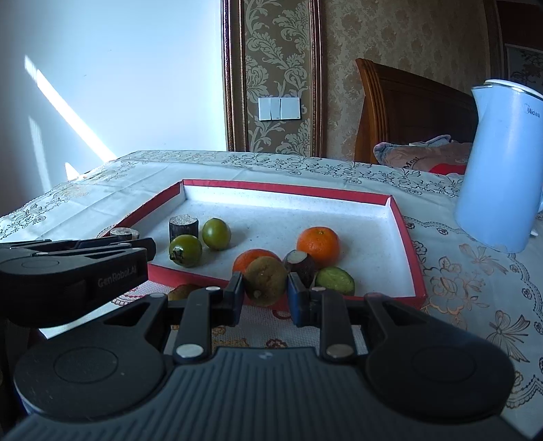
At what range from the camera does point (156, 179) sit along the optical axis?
491mm

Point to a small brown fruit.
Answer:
(181, 291)

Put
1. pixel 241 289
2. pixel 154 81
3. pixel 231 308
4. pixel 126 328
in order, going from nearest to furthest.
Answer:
pixel 126 328, pixel 231 308, pixel 241 289, pixel 154 81

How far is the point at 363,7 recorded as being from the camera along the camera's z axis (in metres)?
0.869

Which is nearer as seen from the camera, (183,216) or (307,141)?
(183,216)

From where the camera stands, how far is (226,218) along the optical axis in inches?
13.31

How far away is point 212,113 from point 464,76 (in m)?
1.939

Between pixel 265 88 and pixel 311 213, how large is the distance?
2.343 ft

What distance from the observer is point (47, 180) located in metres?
0.730

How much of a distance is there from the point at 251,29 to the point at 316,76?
1.068 feet

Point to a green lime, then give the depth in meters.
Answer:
(335, 279), 0.192 meters

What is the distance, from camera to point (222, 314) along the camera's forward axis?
9.3 cm

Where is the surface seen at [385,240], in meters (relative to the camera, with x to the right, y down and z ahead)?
(0.135, 0.024, 0.283)

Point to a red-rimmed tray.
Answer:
[407, 238]

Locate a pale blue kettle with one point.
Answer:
(503,169)

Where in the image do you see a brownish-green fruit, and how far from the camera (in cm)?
(266, 278), 13.3 cm

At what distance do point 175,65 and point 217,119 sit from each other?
26.7 cm

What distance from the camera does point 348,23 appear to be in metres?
0.892

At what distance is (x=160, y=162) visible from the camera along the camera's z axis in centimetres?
60.4

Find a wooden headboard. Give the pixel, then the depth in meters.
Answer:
(410,111), 1.097 meters

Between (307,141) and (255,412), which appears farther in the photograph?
(307,141)

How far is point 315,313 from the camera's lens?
9.4cm

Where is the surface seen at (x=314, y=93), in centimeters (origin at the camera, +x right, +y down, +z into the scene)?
(17.8, -51.5, 94.4)
